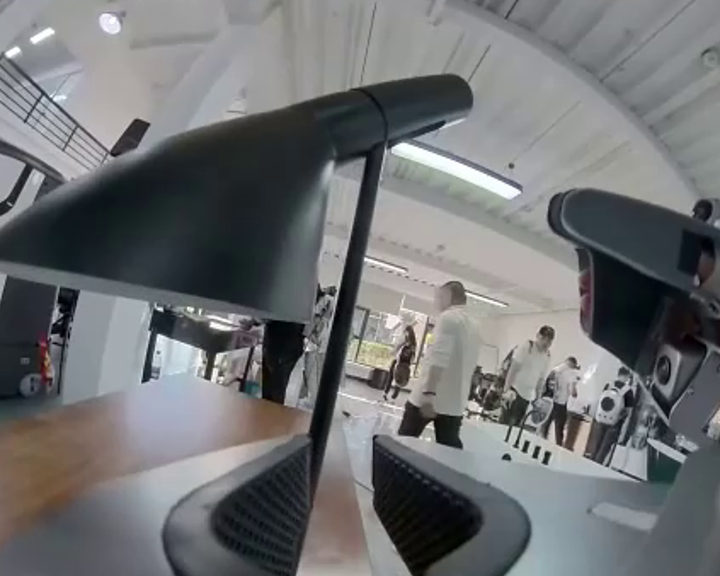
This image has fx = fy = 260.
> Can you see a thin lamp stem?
Yes
